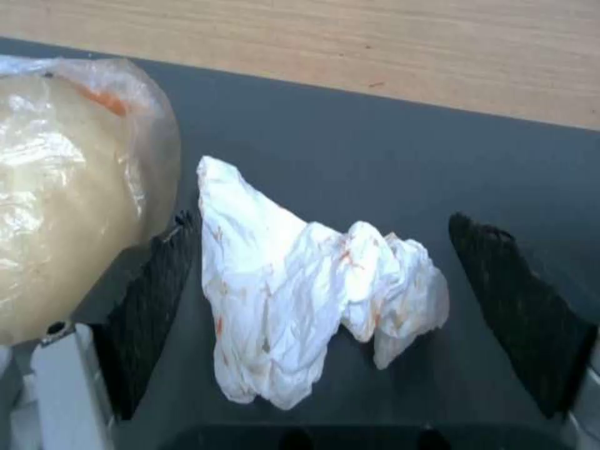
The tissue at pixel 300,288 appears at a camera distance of 102 millimeters.
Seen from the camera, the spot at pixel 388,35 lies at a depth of 260 millimeters.
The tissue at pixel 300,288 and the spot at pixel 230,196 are 41 millimeters apart.
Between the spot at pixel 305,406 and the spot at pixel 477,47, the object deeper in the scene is the spot at pixel 477,47.
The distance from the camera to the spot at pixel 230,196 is 120 millimeters.
